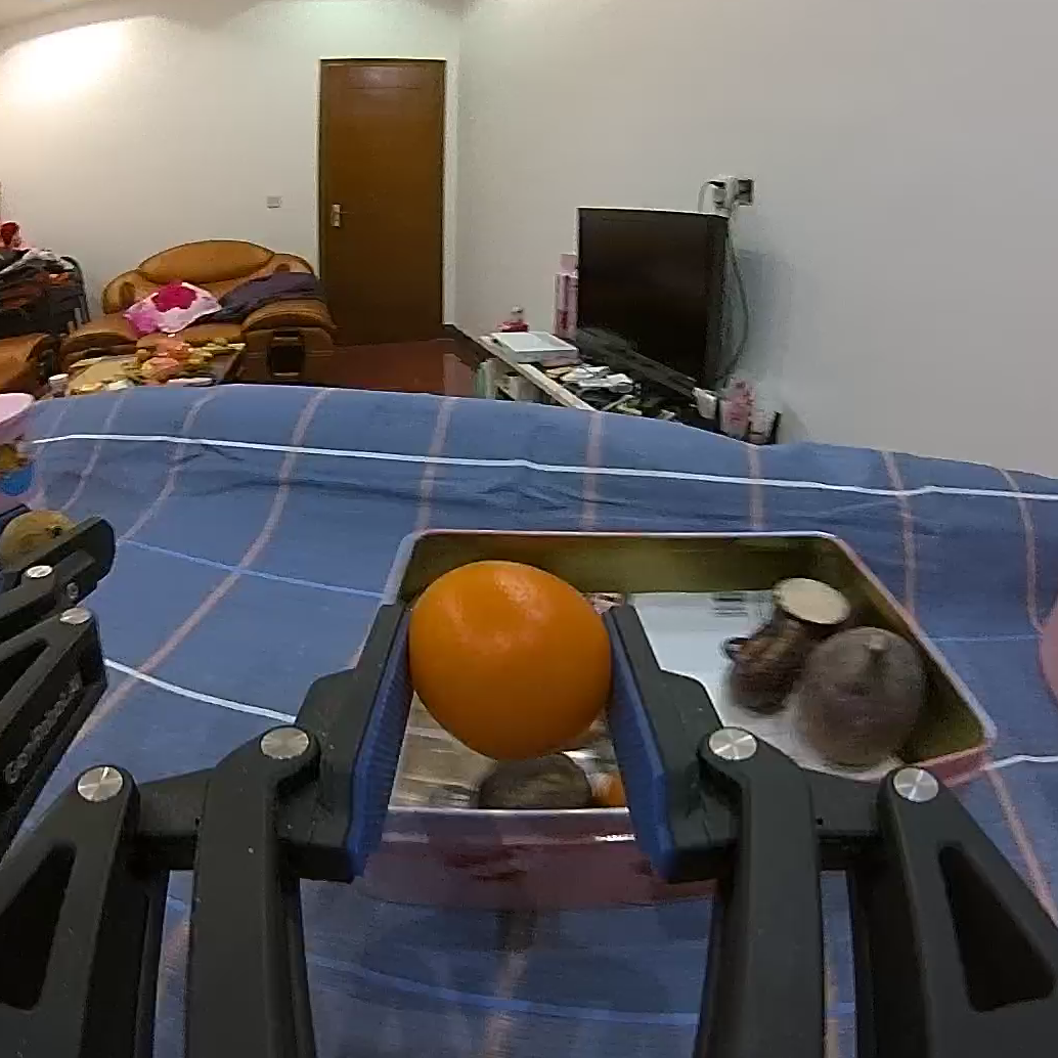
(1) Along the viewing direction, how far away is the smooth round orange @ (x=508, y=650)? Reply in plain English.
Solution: The distance between the lens and the smooth round orange @ (x=508, y=650) is 10.0cm.
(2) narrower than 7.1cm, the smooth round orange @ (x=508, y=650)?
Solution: Yes.
